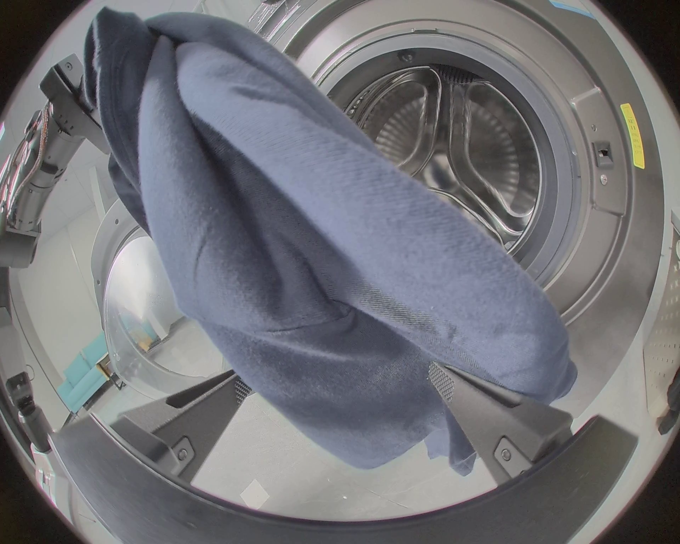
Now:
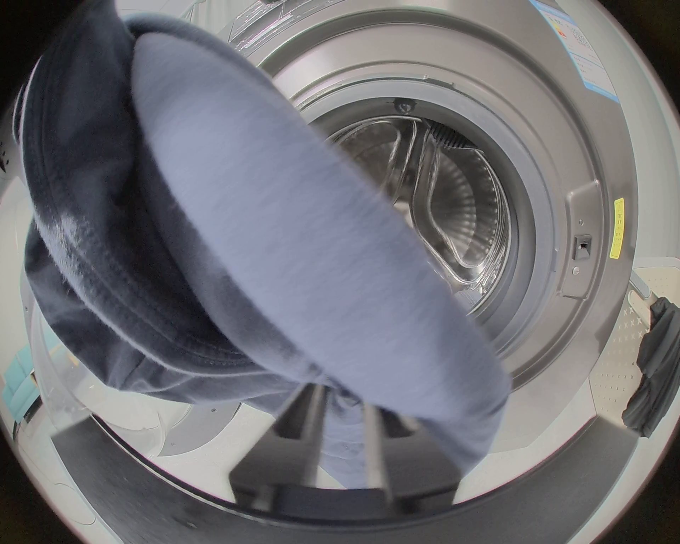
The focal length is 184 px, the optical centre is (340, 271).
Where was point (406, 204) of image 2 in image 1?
[444, 157]
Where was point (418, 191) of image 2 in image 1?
[453, 143]
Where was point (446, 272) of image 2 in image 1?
[495, 224]
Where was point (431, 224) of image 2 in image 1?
[473, 173]
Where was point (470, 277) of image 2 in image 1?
[521, 228]
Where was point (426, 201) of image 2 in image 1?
[464, 152]
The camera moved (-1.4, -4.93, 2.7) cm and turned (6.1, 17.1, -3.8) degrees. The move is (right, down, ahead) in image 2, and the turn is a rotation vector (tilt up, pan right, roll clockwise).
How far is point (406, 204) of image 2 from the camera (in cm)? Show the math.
Same point in image 1: (444, 157)
Lens distortion: too large to triangulate
Estimated depth ≈ 38.0 cm
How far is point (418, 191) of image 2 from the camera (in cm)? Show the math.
Same point in image 1: (453, 143)
Lens distortion: too large to triangulate
Estimated depth ≈ 36.1 cm
